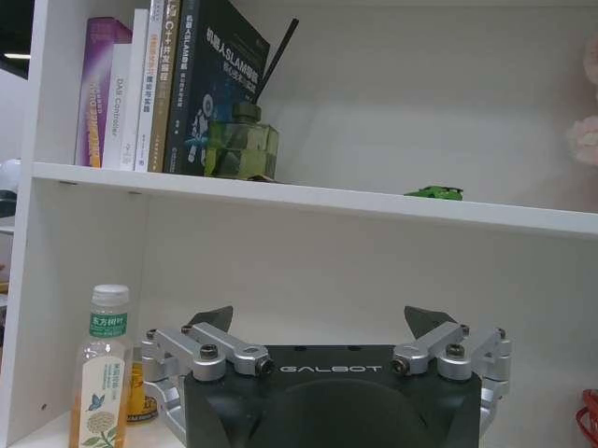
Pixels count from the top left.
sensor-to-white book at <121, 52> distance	47.1 cm.
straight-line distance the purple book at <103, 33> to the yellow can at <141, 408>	50.8 cm.
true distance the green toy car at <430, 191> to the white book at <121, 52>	42.7 cm.
